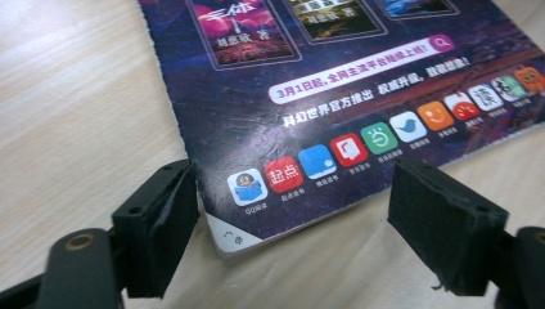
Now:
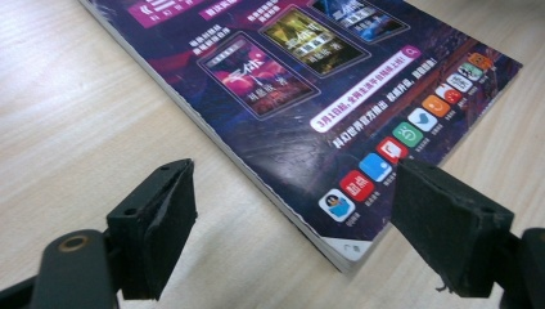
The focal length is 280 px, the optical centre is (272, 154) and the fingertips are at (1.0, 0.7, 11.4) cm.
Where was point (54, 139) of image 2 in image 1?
[49, 83]
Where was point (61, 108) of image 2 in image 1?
[54, 49]
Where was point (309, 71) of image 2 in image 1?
[300, 32]
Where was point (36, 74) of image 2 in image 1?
[23, 8]
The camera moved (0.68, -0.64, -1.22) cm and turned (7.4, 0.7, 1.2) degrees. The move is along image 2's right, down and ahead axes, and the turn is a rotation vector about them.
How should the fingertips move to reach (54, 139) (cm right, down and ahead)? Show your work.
Match in image 1: (49, 83)
Lens distortion: small, but there's too little parallax to triangulate reliably
Depth by eye ≈ 14.1 cm
Right of the camera = (x - centre x) × depth / focal length = (54 - 272) × 14.1 / 280 = -11.0 cm
Down from the camera = (y - centre y) × depth / focal length = (139 - 154) × 14.1 / 280 = -0.8 cm
Offset = (right, down, depth) - fingertips = (-11.0, -0.8, 14.1) - (1.0, 0.7, 11.4) = (-12.0, -1.5, 2.7) cm
Between the fingers? no
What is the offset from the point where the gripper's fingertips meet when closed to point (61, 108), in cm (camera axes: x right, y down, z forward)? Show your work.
Match in image 1: (54, 49)
Lens distortion: small
Corrected for the turn = (54, 49) rotated by (-7.4, -0.7, -1.2) degrees = (55, 92)
Parallax in y = 92 - 108 = -16 px
Pixels from centre = 92 - 154 = -62 px
Depth = (focal length × move down - pixels from centre × move ahead) / parallax = (280 × (-0.64) - (-62) × (-1.22)) / (-16) = (-179.2 - 75.64) / (-16) = -254.84 / (-16) = 15.9 cm
Right of the camera ≈ -12.2 cm
Down from the camera ≈ -2.6 cm
Offset = (right, down, depth) - fingertips = (-12.2, -2.6, 15.9) - (1.0, 0.7, 11.4) = (-13.2, -3.3, 4.5) cm
Between the fingers? no
